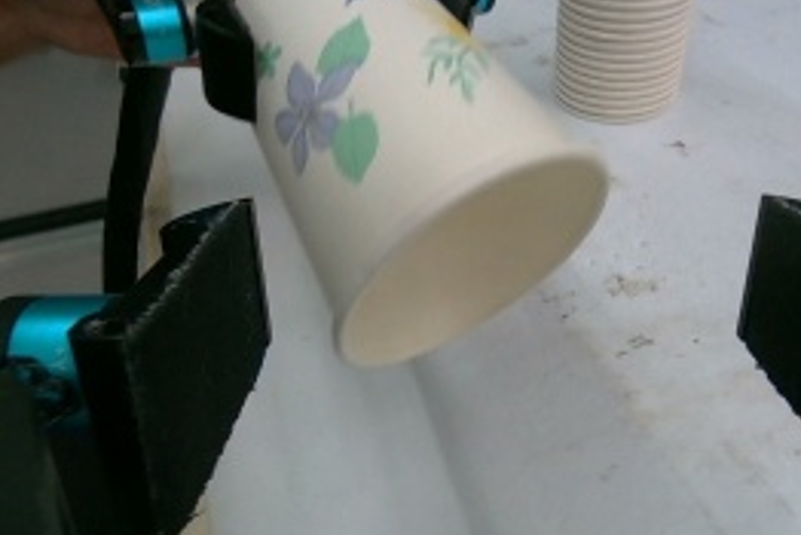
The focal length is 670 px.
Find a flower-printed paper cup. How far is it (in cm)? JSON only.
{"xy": [441, 188], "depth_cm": 11.2}
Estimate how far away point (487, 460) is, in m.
0.219
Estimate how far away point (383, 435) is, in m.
0.228
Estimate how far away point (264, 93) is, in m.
0.144
